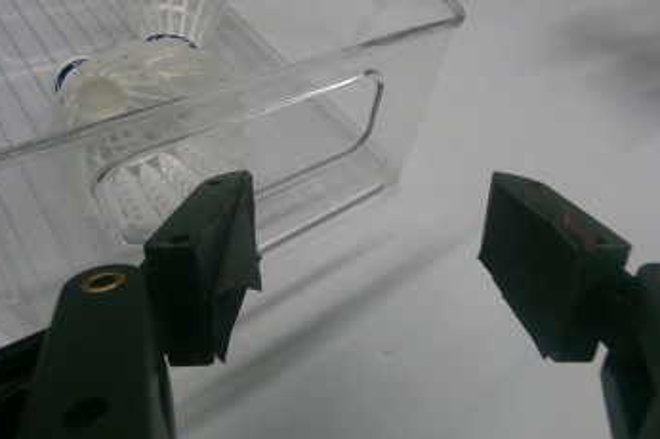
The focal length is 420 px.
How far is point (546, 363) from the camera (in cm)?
15.2
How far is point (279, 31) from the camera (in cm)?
25.3
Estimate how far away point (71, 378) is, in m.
0.053
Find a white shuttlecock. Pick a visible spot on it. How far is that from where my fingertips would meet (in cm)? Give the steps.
Where the fingertips would meet: pixel (367, 211), depth ≈ 10.8 cm
White shuttlecock: pixel (159, 18), depth ≈ 17.7 cm
Ahead = object depth − fingertip depth = 17.7 − 10.8 = 6.9 cm
Right of the fingertips ≈ -8.7 cm
Down from the fingertips ≈ -8.6 cm
Distance = √(ahead² + right² + down²) = √(6.9² + (-8.7)² + (-8.6)²) = 14.0 cm
